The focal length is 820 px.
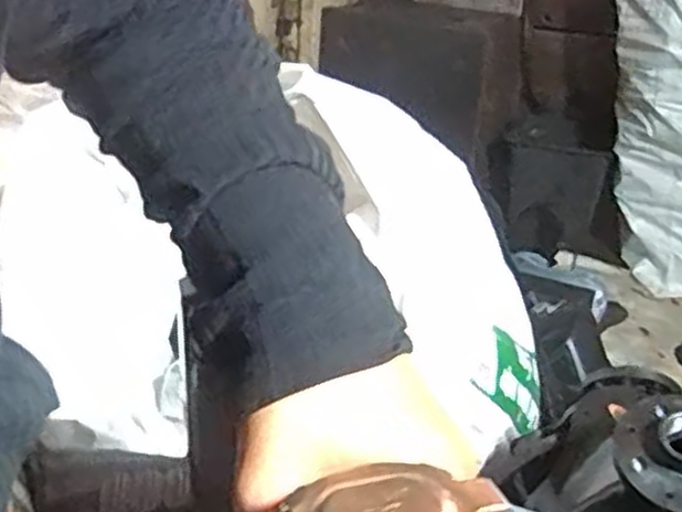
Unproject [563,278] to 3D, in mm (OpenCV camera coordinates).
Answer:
(358, 35, 1287)

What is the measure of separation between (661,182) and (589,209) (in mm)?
193

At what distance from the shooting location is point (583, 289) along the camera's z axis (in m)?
1.274

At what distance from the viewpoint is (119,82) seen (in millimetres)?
345

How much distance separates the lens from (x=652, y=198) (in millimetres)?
1572

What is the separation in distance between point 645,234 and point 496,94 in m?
0.507

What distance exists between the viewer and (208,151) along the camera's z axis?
31.6cm

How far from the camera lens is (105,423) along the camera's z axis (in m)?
0.642

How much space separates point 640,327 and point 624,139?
391 mm

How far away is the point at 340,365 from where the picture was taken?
10.41 inches

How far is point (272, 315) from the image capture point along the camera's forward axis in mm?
273

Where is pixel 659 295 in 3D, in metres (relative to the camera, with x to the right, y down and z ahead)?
(0.620, 0.076, 1.542)

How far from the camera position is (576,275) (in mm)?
1310

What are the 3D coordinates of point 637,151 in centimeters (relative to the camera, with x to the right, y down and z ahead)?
(59.2, -20.8, 157.5)

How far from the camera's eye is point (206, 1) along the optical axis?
360 millimetres
